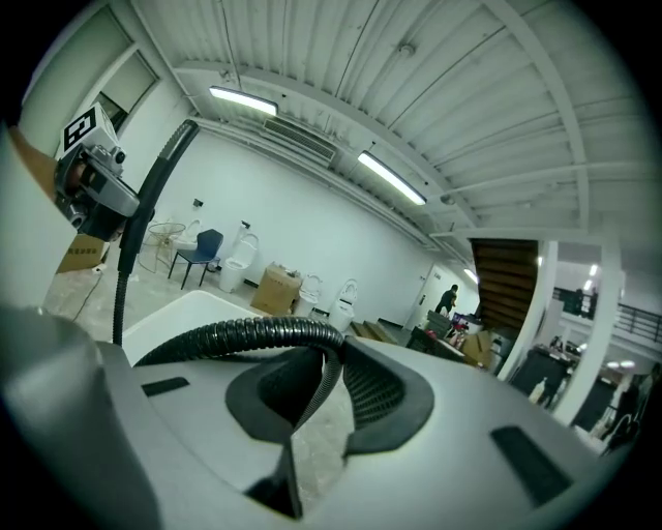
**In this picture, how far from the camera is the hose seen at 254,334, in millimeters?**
It's about 78 millimeters away.

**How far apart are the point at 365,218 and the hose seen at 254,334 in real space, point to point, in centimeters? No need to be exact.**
About 332 centimeters.

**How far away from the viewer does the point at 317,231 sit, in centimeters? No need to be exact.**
Approximately 297 centimeters.

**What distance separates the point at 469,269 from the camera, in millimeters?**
It's roughly 3377 millimeters from the lens.

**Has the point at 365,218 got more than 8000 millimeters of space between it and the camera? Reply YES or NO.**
NO.

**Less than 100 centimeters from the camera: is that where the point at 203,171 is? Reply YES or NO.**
NO.

